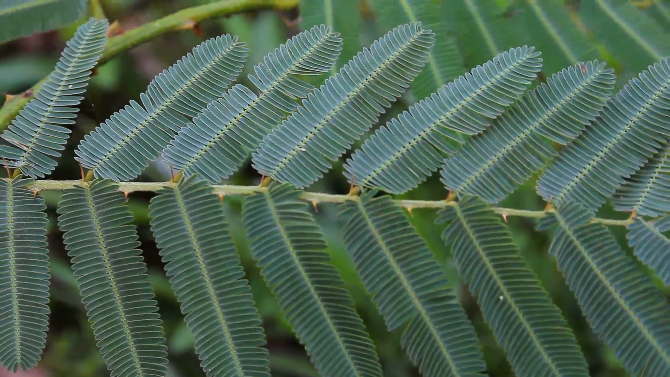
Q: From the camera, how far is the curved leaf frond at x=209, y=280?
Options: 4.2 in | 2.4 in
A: 4.2 in
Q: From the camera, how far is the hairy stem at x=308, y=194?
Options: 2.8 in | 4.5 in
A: 4.5 in
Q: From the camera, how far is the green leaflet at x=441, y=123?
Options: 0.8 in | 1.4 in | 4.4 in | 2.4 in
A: 4.4 in
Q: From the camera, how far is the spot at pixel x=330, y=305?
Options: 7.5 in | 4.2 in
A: 4.2 in
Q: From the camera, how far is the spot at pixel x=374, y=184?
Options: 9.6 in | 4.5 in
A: 4.5 in
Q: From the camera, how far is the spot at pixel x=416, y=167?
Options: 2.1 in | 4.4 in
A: 4.4 in
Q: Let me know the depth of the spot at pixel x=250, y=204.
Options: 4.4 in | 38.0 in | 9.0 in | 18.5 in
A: 4.4 in
